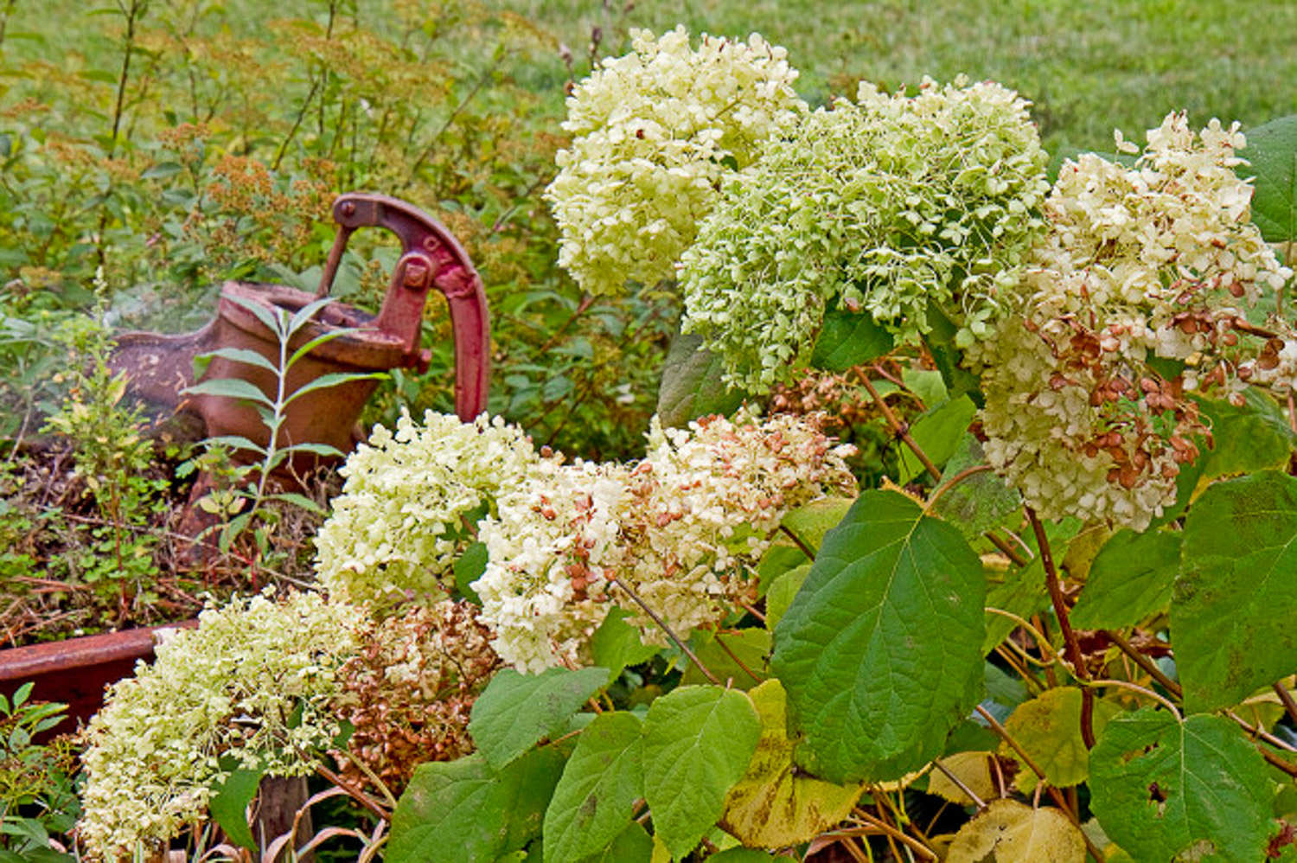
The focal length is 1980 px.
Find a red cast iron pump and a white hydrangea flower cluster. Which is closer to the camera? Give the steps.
Red cast iron pump: pixel (332, 355), depth ≈ 157.2 cm
White hydrangea flower cluster: pixel (648, 533), depth ≈ 102.8 cm
Comparison: 102.8 < 157.2
Closer: white hydrangea flower cluster
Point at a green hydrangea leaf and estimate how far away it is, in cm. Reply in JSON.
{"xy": [884, 642], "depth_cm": 100.1}
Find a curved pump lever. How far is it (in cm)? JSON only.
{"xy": [417, 283], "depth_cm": 157.4}
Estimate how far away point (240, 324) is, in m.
1.582
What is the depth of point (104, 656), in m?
1.380
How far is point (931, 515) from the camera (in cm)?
104.0
